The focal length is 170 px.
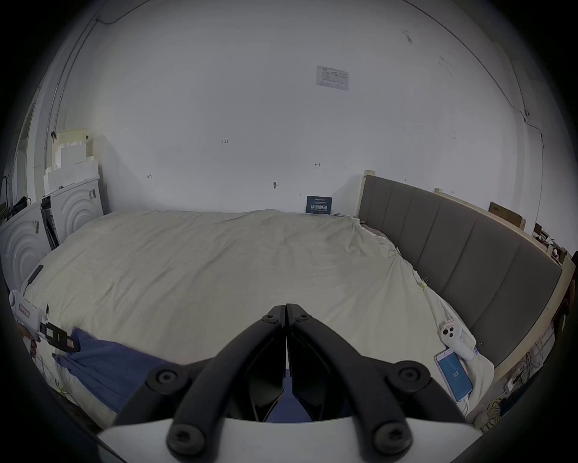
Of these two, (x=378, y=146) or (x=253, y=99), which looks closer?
(x=253, y=99)

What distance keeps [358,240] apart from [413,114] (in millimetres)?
1178

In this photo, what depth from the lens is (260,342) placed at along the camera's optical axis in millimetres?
65

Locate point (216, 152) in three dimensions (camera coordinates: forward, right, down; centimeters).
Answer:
(97.4, -47.7, -51.8)

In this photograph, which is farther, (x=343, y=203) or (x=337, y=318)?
(x=343, y=203)

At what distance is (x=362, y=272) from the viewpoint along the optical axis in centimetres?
52.8

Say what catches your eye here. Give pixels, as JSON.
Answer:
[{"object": "grey padded headboard", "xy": [469, 249]}, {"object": "phone", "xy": [453, 373]}, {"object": "shirt", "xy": [107, 367]}]

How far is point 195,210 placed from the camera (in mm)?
1114

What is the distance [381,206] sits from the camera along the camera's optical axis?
32.04 inches

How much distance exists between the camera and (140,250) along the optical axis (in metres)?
0.530

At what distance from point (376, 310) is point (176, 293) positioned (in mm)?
545

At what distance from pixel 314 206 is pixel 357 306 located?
856 millimetres

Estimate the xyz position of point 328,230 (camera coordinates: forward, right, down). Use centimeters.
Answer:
(84.7, 19.6, -0.9)

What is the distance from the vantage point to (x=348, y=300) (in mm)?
419

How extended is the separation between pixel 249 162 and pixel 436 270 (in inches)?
44.02

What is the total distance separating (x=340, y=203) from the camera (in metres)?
1.175

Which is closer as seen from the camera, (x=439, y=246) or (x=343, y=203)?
(x=439, y=246)

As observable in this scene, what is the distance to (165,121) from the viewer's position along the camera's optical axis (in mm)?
829
